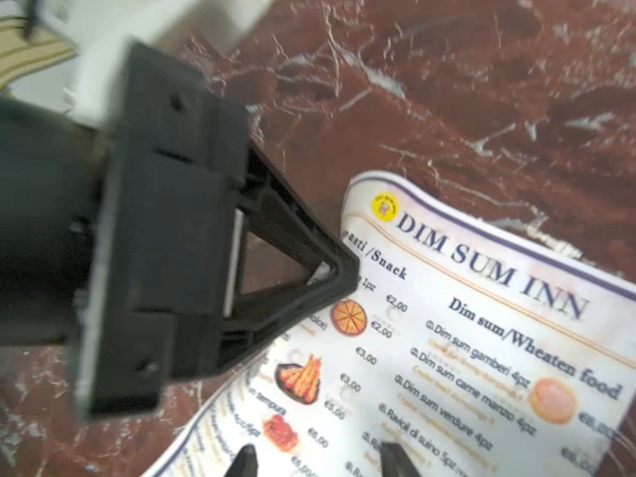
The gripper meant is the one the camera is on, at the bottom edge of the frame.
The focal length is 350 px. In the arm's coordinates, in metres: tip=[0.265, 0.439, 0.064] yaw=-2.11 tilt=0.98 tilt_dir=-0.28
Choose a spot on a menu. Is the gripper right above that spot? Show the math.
Menu: at (473, 387)
Going straight down, the gripper lands at: (365, 459)
Offset right in the picture ~ 0.044 m
Offset up in the picture ~ 0.023 m
Picture right, in the arm's axes = (cos(yaw), sin(yaw)) = (cos(-2.11), sin(-2.11)) = (-0.513, -0.858)
Picture up, in the arm's axes = (-sin(yaw), cos(yaw)) = (0.858, -0.513)
Move = offset right * picture right + offset up * picture up = 0.044 * (-0.513, -0.858) + 0.023 * (0.858, -0.513) = (-0.003, -0.050) m
Goal = tip + move = (0.265, 0.439) + (-0.003, -0.050) = (0.262, 0.389) m
Length of the move = sqrt((-0.003)**2 + (-0.050)**2) = 0.050 m
Lined up (within 0.02 m)? 0.050 >= 0.02, so no
